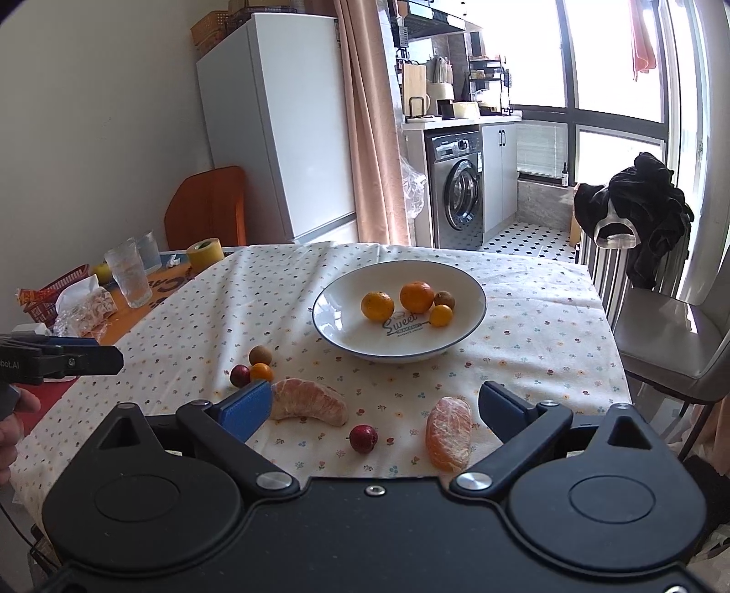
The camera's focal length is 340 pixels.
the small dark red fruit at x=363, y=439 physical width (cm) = 2.4
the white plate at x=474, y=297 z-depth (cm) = 40.2
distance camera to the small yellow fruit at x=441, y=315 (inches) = 15.6
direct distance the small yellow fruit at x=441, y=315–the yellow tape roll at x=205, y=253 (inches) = 20.8
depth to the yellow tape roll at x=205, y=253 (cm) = 66.2
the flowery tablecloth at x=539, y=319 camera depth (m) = 0.394
